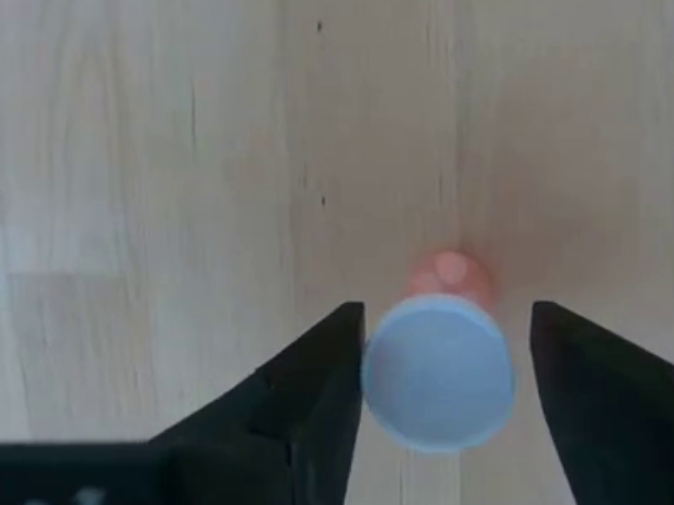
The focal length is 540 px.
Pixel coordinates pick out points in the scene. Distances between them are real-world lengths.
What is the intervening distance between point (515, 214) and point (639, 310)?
42 mm

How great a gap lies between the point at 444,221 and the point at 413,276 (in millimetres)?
18

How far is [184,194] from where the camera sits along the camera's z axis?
0.535 feet

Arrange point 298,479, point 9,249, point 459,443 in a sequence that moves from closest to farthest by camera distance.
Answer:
1. point 298,479
2. point 459,443
3. point 9,249

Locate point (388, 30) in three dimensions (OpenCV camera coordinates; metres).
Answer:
(0.014, -0.059, 0.140)

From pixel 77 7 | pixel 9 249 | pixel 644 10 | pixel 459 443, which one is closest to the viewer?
pixel 459 443

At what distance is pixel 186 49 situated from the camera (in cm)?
15.5

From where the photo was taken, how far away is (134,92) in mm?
161

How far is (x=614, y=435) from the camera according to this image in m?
0.072

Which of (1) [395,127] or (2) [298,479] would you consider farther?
(1) [395,127]

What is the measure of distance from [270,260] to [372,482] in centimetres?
7.5

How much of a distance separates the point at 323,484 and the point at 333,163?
9.6 cm

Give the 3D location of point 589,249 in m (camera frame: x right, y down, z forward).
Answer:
(0.068, -0.001, 0.137)

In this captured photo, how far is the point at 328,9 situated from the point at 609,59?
7.5 centimetres

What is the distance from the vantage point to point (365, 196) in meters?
0.150

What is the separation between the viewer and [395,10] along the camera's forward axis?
0.138 metres

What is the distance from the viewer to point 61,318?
18.1 centimetres

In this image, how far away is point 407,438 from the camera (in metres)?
0.093

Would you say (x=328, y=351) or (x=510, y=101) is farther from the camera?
(x=510, y=101)

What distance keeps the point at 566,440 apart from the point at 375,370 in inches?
1.39

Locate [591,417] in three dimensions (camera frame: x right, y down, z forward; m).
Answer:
(0.039, 0.025, 0.079)

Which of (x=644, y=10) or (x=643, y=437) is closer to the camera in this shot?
(x=643, y=437)

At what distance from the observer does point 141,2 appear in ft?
0.509
